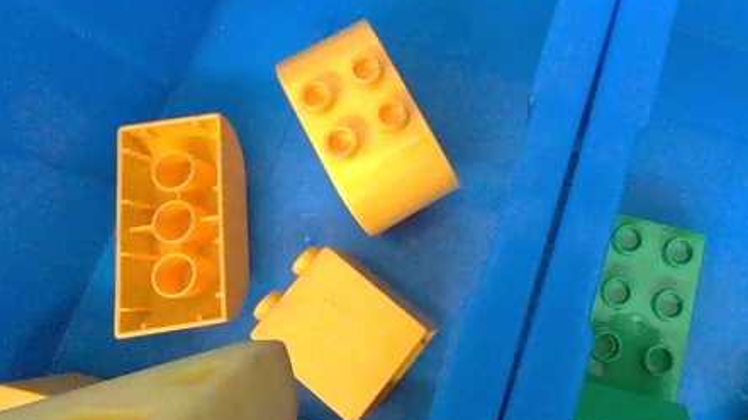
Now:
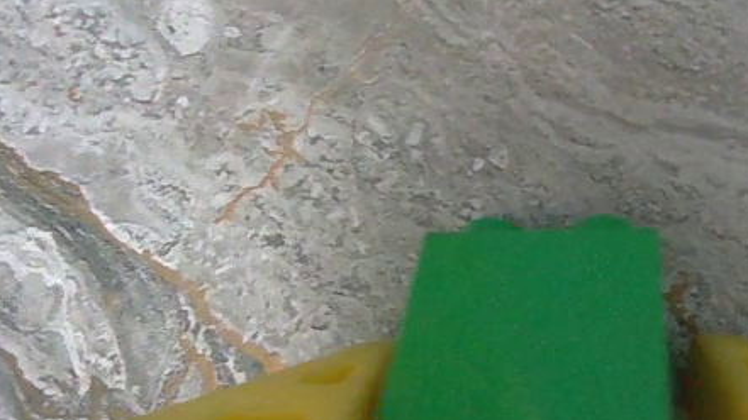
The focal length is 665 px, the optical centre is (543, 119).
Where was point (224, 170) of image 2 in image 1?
out of view
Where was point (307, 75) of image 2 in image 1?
out of view
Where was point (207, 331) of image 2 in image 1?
out of view
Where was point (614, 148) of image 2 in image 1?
out of view
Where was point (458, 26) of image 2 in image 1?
out of view
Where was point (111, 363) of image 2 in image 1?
out of view
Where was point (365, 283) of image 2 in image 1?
out of view
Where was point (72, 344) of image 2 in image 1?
out of view
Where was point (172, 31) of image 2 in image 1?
out of view
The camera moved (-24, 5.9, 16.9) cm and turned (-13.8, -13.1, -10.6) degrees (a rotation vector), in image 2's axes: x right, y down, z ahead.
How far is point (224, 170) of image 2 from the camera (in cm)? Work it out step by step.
Same point in image 1: out of view, so can't triangulate
Depth by eye ≈ 10.8 cm
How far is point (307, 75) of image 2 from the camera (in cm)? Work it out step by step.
Same point in image 1: out of view, so can't triangulate
Depth by eye ≈ 10.7 cm
